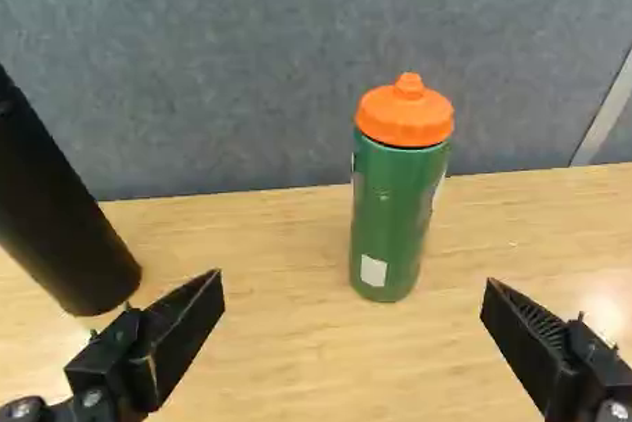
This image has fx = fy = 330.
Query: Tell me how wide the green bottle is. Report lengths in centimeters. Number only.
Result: 6.5
